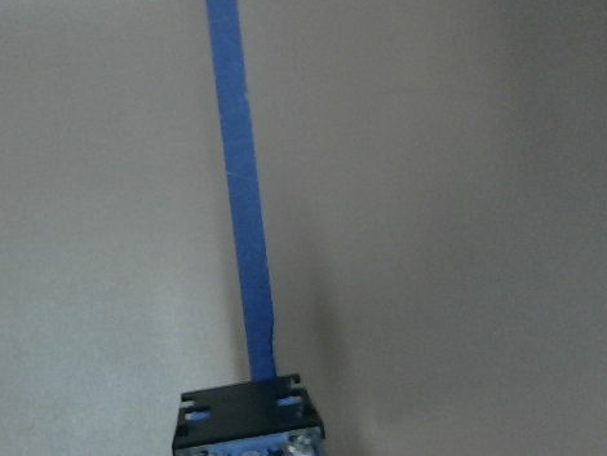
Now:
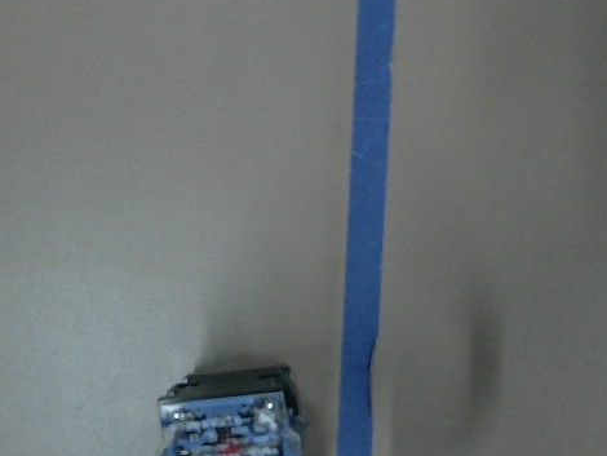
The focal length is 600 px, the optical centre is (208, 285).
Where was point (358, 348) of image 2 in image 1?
[260, 337]
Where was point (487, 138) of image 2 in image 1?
[335, 145]
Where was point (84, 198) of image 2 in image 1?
[6, 244]
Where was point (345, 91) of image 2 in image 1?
[212, 122]
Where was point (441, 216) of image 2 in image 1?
[309, 215]
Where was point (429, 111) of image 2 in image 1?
[284, 129]
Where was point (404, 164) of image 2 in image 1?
[272, 176]
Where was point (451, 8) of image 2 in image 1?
[288, 41]
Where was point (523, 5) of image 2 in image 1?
[346, 32]
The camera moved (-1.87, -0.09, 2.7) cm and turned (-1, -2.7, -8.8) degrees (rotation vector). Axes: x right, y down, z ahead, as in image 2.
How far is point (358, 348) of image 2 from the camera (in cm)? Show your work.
Same point in image 1: (260, 337)
Lens distortion: small
With the camera's turn undone = (260, 337) rotated by (1, 2.7, 8.8) degrees = (281, 336)
Parallax in x = 281 - 358 = -77 px
Pixels from centre = 281 - 208 = 73 px
Depth = (focal length * move right - pixels from centre * move ahead) / parallax = (600 * (-1.87) - 73 * 2.7) / (-77) = (-1122 - 197.1) / (-77) = -1319.1 / (-77) = 17.1 cm
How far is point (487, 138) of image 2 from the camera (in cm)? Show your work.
Same point in image 1: (335, 145)
Lens distortion: small
With the camera's turn undone = (335, 145) rotated by (1, 2.7, 8.8) degrees = (386, 156)
Parallax in x = 386 - 487 = -101 px
Pixels from centre = 386 - 208 = 178 px
Depth = (focal length * move right - pixels from centre * move ahead) / parallax = (600 * (-1.87) - 178 * 2.7) / (-101) = (-1122 - 480.6) / (-101) = -1602.6 / (-101) = 15.9 cm
